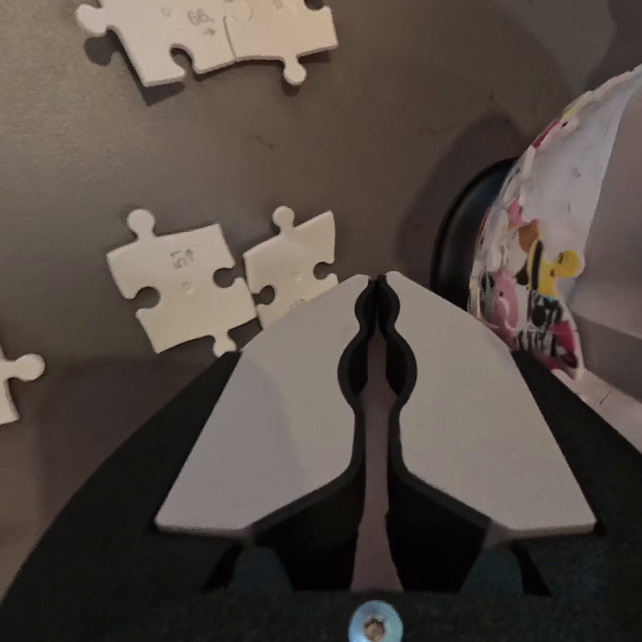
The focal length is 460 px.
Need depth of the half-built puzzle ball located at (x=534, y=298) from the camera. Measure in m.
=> 0.093
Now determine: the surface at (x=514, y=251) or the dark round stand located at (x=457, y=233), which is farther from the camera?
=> dark round stand located at (x=457, y=233)
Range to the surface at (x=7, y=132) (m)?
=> 0.106
